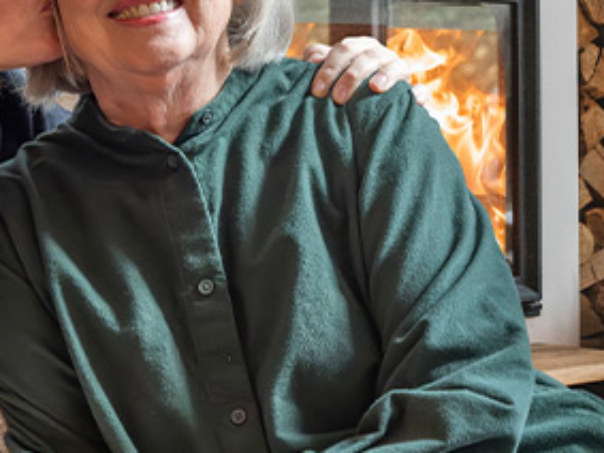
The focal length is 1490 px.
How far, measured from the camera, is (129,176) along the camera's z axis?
163 cm

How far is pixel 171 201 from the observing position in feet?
5.23

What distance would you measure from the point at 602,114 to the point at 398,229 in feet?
8.18

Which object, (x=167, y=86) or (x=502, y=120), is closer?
(x=167, y=86)

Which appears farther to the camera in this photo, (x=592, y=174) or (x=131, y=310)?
(x=592, y=174)

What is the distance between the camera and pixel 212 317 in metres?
1.55

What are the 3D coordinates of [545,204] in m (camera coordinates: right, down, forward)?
(0.58, -0.05, 3.49)

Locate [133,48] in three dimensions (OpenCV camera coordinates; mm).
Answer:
(-179, -191, 1606)

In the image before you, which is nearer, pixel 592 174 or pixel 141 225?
pixel 141 225

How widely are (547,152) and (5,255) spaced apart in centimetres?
207

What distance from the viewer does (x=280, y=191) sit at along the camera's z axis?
1.61 metres

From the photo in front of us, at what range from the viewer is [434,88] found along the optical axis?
3328 mm

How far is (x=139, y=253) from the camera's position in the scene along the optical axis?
5.23ft

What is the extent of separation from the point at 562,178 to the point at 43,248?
6.92 feet

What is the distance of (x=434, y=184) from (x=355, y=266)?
0.13 m

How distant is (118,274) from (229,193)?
0.15 meters

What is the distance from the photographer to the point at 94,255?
1.60 metres

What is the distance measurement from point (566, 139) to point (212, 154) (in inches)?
78.9

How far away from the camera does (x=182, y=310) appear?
61.7 inches

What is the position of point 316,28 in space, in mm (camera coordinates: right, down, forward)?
(32, -417, 3134)

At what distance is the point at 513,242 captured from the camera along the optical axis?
345cm
